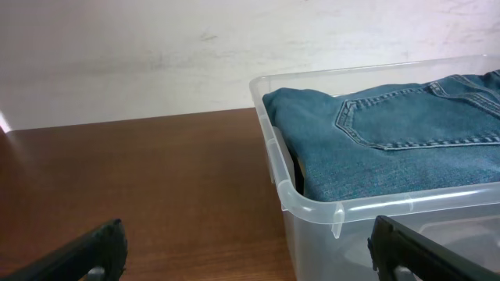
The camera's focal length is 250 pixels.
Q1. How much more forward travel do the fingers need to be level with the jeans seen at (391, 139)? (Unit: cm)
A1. 15.3 cm

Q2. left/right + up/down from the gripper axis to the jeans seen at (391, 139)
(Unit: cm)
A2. Right 13.9 cm, then down 3.5 cm

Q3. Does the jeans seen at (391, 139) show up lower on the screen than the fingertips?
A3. No

